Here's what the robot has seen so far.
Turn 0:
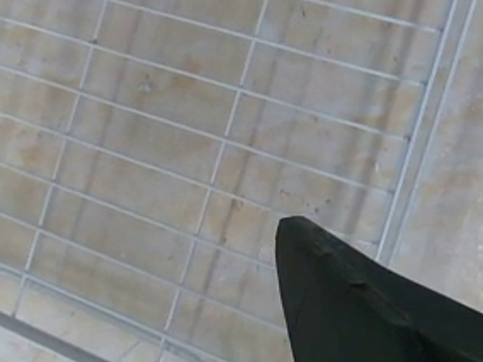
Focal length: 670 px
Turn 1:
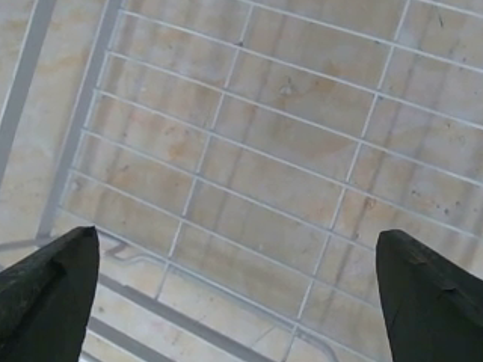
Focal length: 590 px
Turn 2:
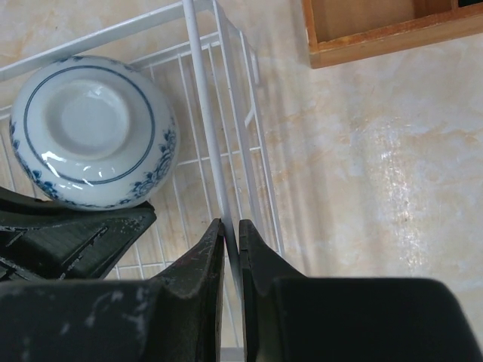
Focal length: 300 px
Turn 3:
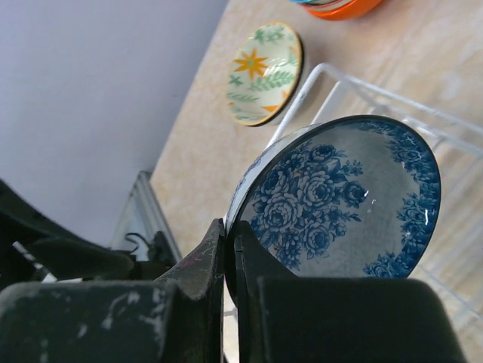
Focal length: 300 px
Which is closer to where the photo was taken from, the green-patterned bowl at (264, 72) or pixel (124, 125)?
green-patterned bowl at (264, 72)
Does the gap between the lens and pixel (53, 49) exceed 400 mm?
Yes.
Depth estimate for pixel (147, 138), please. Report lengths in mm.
717
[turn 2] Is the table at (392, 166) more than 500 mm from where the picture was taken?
No.
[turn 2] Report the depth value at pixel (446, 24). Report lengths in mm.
185
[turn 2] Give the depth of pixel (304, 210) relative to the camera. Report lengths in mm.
269
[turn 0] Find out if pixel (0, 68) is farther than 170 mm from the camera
Yes.
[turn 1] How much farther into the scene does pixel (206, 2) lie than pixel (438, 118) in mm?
53
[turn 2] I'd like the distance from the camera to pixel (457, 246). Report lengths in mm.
240
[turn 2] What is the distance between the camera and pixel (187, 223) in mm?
304
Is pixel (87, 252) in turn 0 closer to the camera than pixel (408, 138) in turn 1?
No.
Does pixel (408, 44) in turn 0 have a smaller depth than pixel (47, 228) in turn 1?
Yes.
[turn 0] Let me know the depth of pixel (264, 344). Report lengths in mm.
387
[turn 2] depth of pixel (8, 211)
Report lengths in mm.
195
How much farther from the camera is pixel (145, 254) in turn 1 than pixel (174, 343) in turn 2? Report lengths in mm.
368
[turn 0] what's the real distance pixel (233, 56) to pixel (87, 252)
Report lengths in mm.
147
